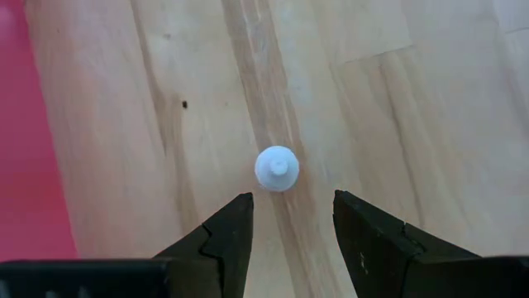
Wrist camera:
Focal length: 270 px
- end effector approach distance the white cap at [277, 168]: 2 cm
